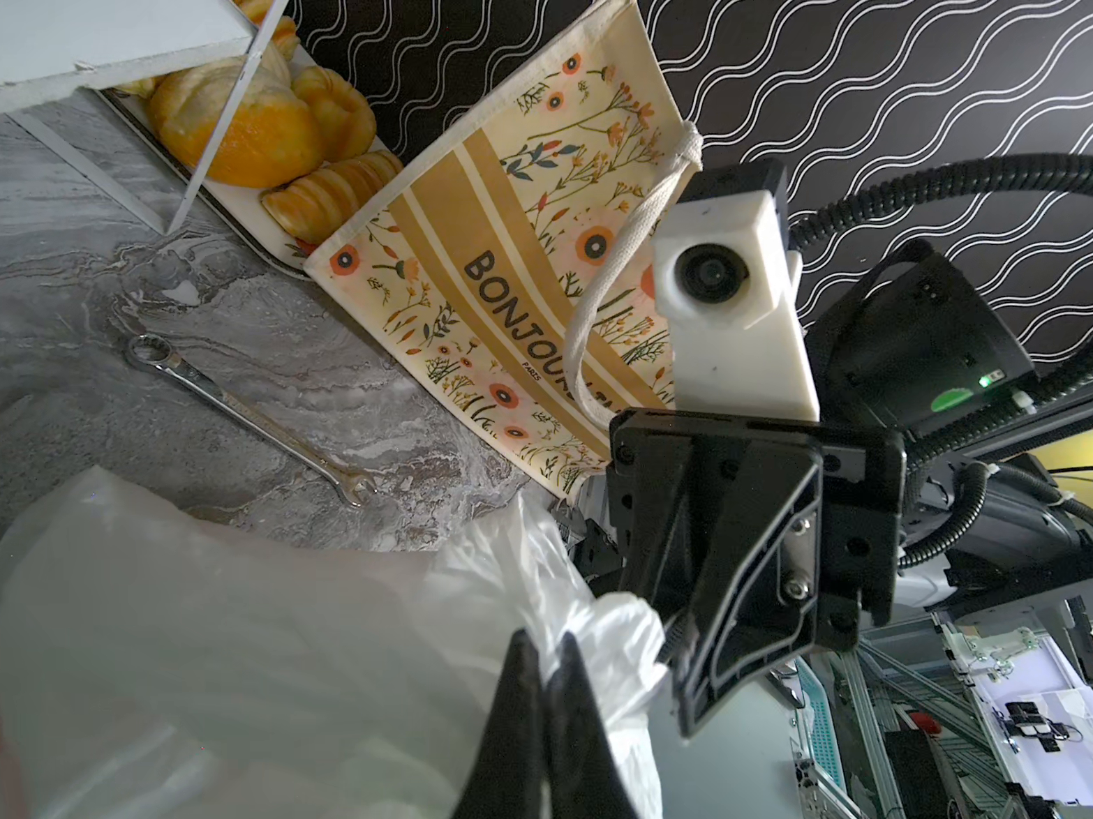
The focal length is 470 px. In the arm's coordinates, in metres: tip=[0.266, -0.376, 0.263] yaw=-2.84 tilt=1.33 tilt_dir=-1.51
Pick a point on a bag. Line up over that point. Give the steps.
Bag: pixel (615, 647)
Where the gripper would land: (494, 680)
Error right in the picture ≈ 0.016 m
Error up in the picture ≈ 0.005 m
Picture right, in the arm's axes = (cos(yaw), sin(yaw)) = (cos(-2.84), sin(-2.84)) = (-0.955, -0.297)
Picture up, in the arm's axes = (-sin(yaw), cos(yaw)) = (0.297, -0.955)
Move = error right × picture right + error up × picture up = 0.016 × (-0.955, -0.297) + 0.005 × (0.297, -0.955) = (-0.014, -0.010) m
Target = tip + move = (0.266, -0.376) + (-0.014, -0.010) = (0.252, -0.386) m
Length of the move = √((-0.014)² + (-0.010)²) = 0.017 m
Lined up before moving (within 0.02 m)? 0.017 < 0.02, so yes
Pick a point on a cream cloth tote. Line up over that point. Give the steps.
Cream cloth tote: pixel (507, 238)
Where the gripper would land: (494, 680)
Error right in the picture ≈ 0.035 m
Error up in the picture ≈ 0.295 m
Picture right, in the arm's axes = (cos(yaw), sin(yaw)) = (cos(-2.84), sin(-2.84)) = (-0.955, -0.297)
Picture up, in the arm's axes = (-sin(yaw), cos(yaw)) = (0.297, -0.955)
Move = error right × picture right + error up × picture up = 0.035 × (-0.955, -0.297) + 0.295 × (0.297, -0.955) = (0.054, -0.292) m
Target = tip + move = (0.266, -0.376) + (0.054, -0.292) = (0.320, -0.668) m
Length of the move = √(0.054² + (-0.292)²) = 0.297 m
Lined up before moving (within 0.02 m)? 0.297 ≥ 0.02, so no
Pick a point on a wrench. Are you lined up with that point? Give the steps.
Wrench: pixel (239, 409)
Where the gripper would land: (494, 680)
Error right in the picture ≈ -0.051 m
Error up in the picture ≈ 0.187 m
Picture right, in the arm's axes = (cos(yaw), sin(yaw)) = (cos(-2.84), sin(-2.84)) = (-0.955, -0.297)
Picture up, in the arm's axes = (-sin(yaw), cos(yaw)) = (0.297, -0.955)
Move = error right × picture right + error up × picture up = -0.051 × (-0.955, -0.297) + 0.187 × (0.297, -0.955) = (0.104, -0.163) m
Target = tip + move = (0.266, -0.376) + (0.104, -0.163) = (0.370, -0.539) m
Length of the move = √(0.104² + (-0.163)²) = 0.193 m
Lined up (within 0.02 m)? 0.193 ≥ 0.02, so no
